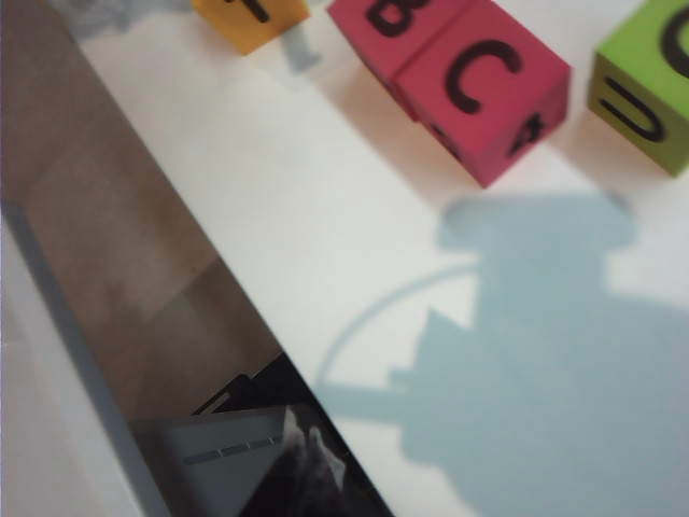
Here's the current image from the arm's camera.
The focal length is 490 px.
Question: Which of these is closer to the viewer: the point at column 328, row 103 or the point at column 171, row 269?
Answer: The point at column 328, row 103.

